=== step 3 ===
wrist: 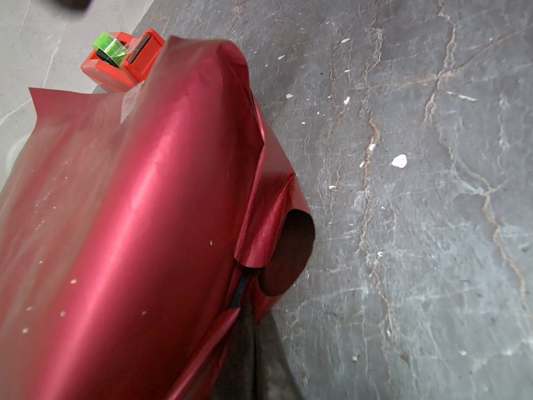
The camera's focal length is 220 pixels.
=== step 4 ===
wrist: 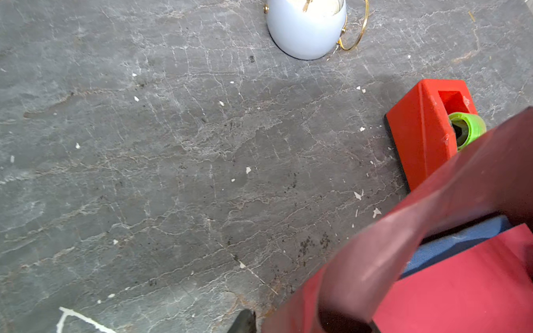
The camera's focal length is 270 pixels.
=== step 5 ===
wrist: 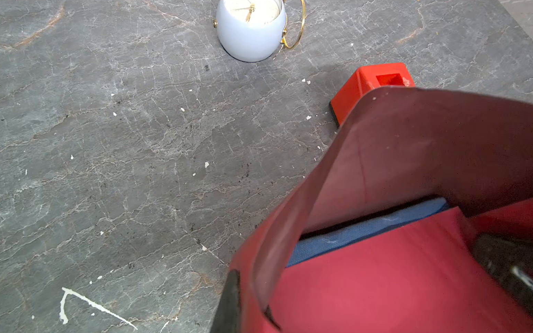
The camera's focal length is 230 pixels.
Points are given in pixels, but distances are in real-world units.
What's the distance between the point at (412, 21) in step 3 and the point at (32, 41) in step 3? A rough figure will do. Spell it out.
fifty-nine centimetres
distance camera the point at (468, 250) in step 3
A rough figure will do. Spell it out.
ten centimetres
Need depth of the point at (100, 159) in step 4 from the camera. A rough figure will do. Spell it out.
twenty-three centimetres
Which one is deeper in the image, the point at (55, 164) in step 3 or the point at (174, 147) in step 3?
the point at (55, 164) in step 3
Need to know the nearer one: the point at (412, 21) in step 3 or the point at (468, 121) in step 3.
the point at (468, 121) in step 3
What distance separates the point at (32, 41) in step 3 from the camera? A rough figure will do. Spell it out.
thirty-seven centimetres
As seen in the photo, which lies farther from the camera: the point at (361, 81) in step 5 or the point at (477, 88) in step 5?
the point at (477, 88) in step 5
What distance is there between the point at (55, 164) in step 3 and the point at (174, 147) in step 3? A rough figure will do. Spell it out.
thirteen centimetres
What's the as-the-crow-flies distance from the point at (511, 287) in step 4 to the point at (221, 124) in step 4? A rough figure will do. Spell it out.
twenty-four centimetres
